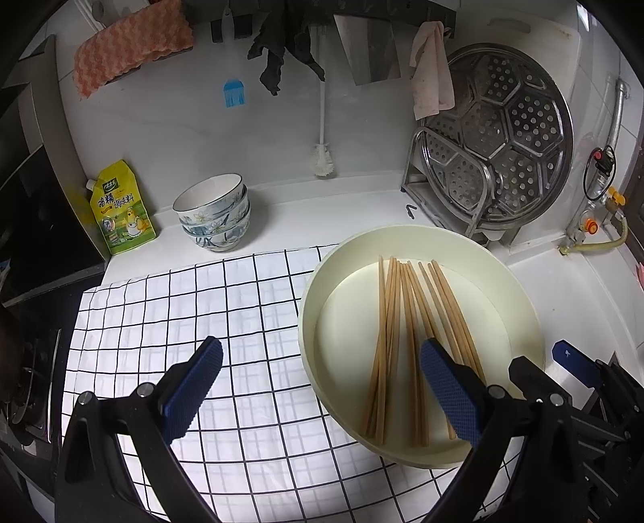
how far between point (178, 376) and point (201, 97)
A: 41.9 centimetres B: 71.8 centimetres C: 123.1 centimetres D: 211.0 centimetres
A
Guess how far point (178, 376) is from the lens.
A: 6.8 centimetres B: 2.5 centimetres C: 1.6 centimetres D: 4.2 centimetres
A
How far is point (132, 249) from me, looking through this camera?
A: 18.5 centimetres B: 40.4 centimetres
B
